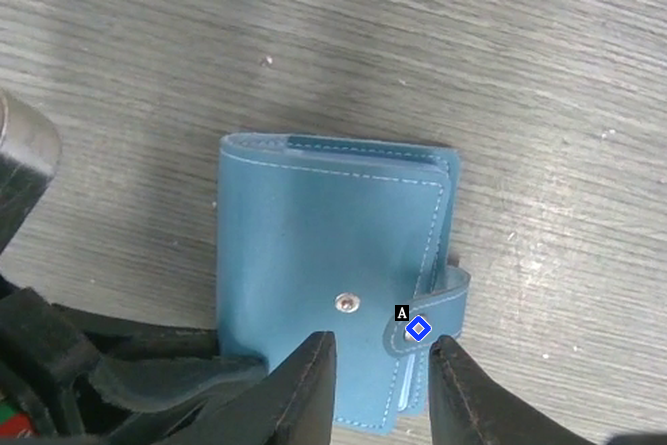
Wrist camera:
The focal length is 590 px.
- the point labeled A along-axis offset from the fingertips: 3.0 cm
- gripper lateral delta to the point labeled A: right: 1.3 cm
